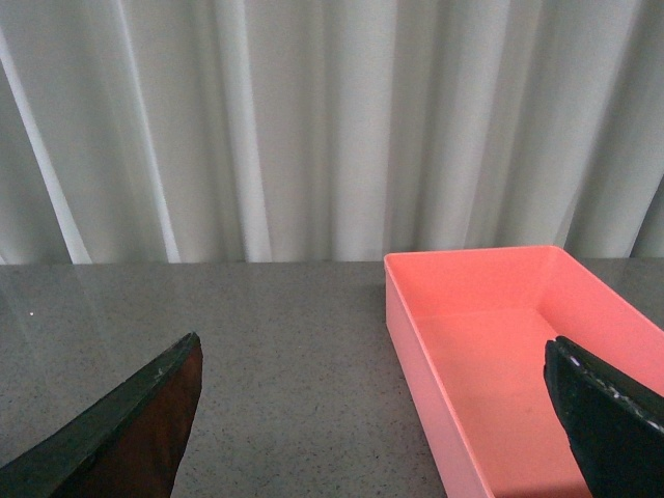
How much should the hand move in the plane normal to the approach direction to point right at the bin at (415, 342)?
Move 7.4 cm to the right and 21.1 cm down.
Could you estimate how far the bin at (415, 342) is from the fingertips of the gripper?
Something like 32.4 cm.
